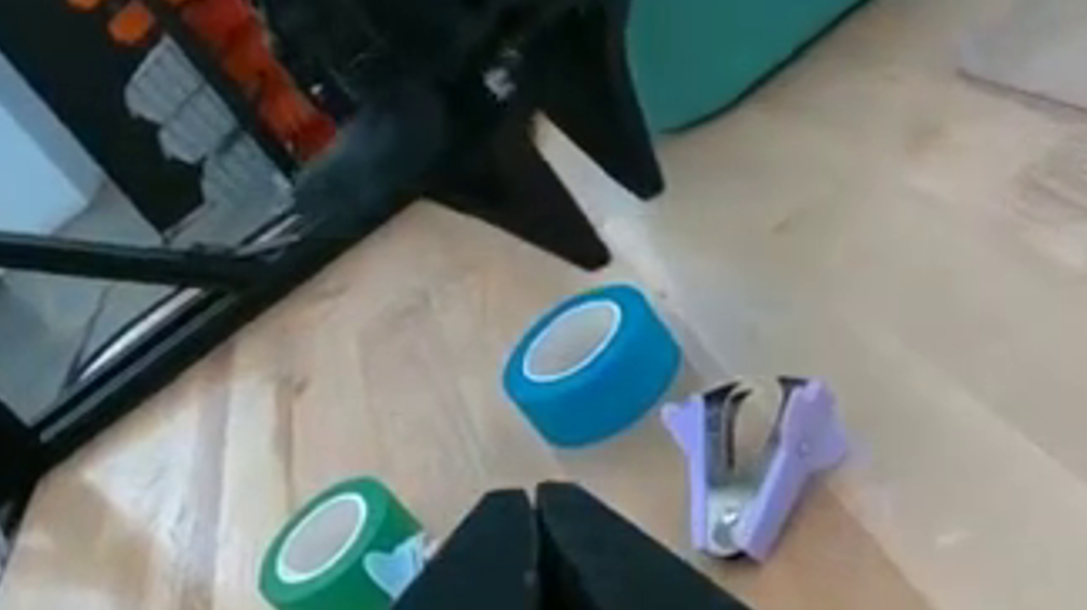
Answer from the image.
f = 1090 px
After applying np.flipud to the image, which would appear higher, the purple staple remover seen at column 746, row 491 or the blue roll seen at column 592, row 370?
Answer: the purple staple remover
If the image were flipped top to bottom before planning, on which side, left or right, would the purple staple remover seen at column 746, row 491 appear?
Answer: right
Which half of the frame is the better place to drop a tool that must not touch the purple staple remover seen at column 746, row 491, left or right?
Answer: left
